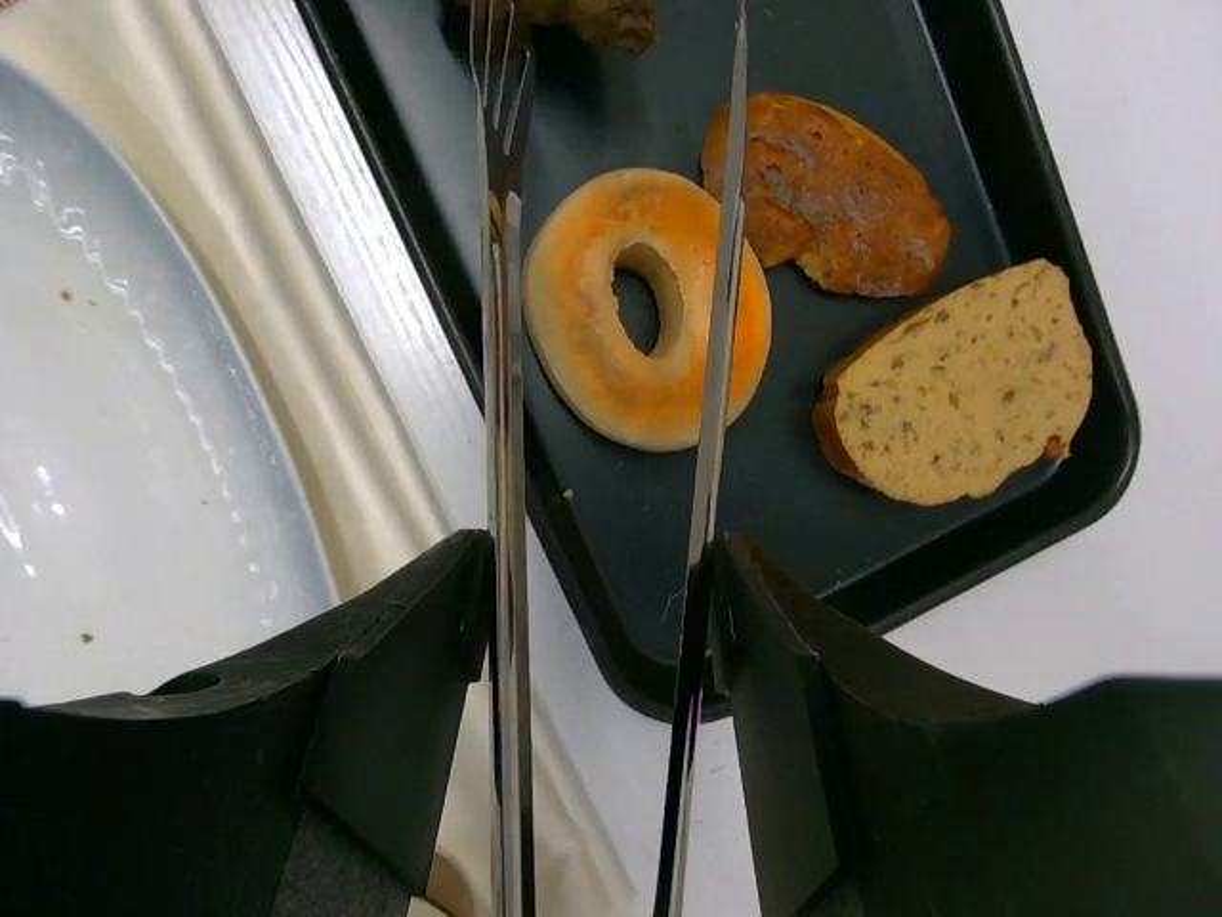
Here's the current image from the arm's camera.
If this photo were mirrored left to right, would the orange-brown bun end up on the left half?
yes
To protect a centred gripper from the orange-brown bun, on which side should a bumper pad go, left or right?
right
